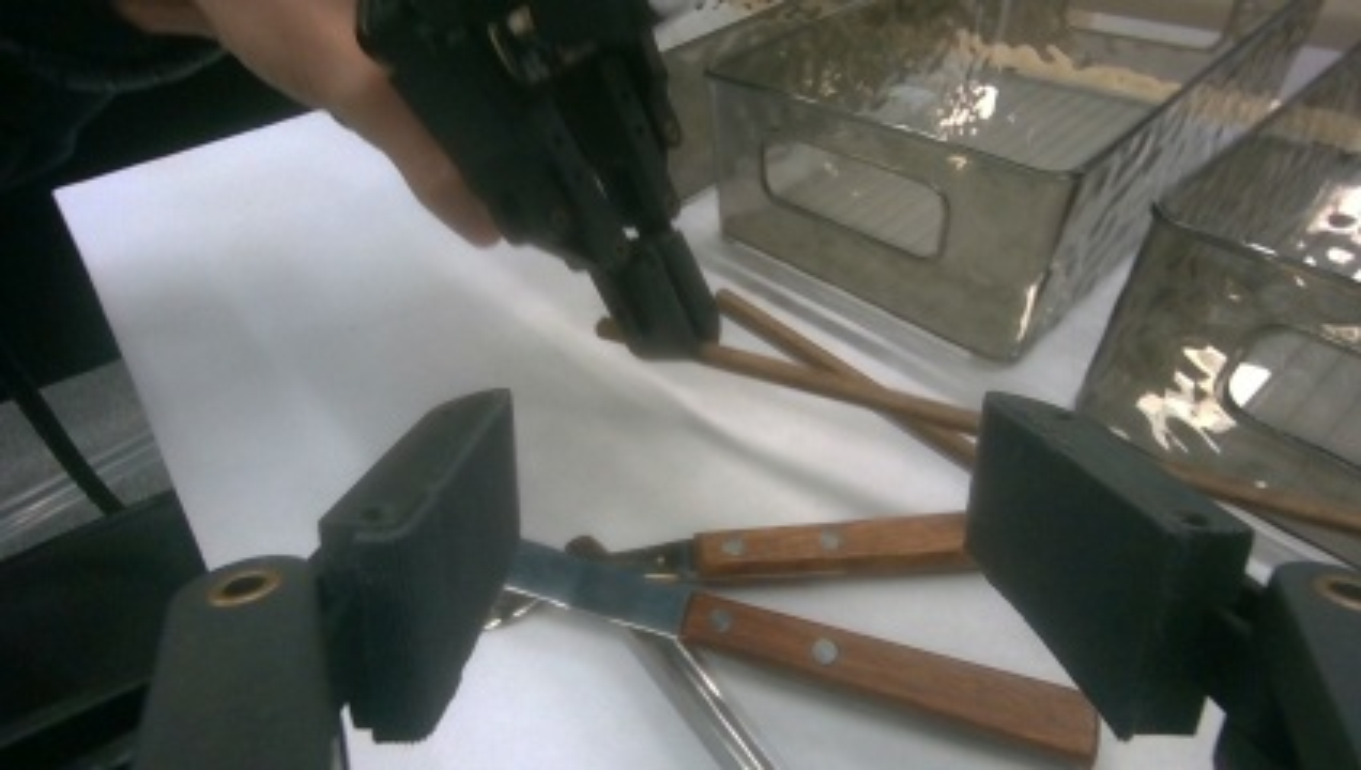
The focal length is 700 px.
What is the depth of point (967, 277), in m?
0.239
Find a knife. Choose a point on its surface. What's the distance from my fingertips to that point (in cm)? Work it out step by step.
Where the fingertips would meet: at (734, 425), depth ≈ 11.2 cm
Knife: at (1009, 704), depth ≈ 15.8 cm
Ahead = object depth − fingertip depth = 15.8 − 11.2 = 4.6 cm
Right of the fingertips ≈ 6.7 cm
Down from the fingertips ≈ 6.6 cm
Total distance = √(ahead² + right² + down²) = √(4.6² + 6.7² + 6.6²) = 10.5 cm
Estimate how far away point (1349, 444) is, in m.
0.178
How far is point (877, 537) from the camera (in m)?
0.193
